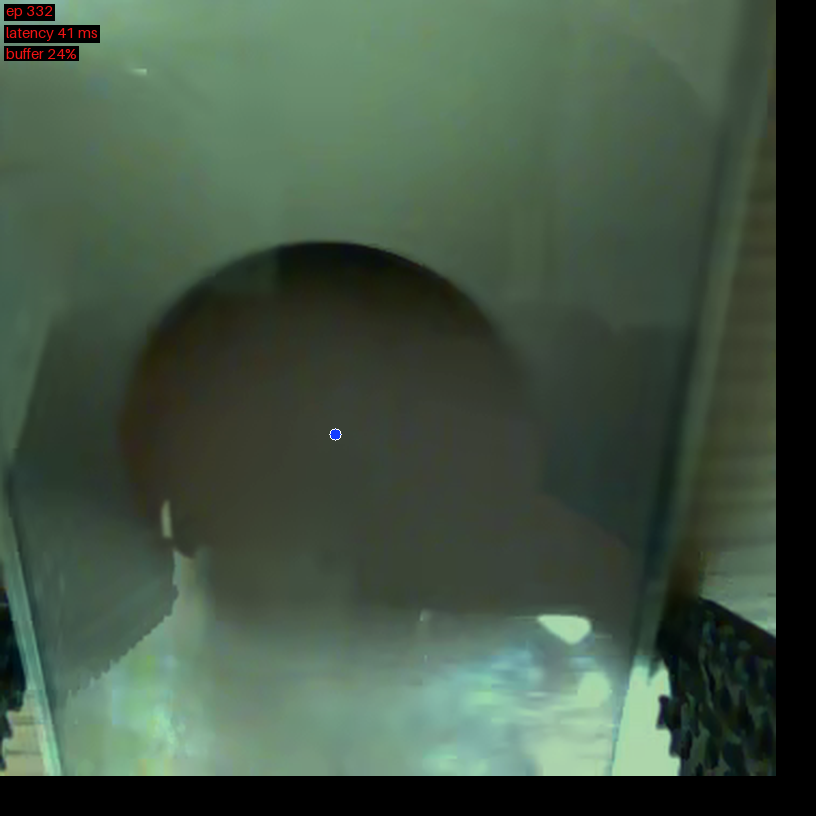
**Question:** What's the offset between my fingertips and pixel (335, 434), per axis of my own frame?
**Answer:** Left 0.2 centimetres, then up 3.0 centimetres, then forward 0.3 centimetres.

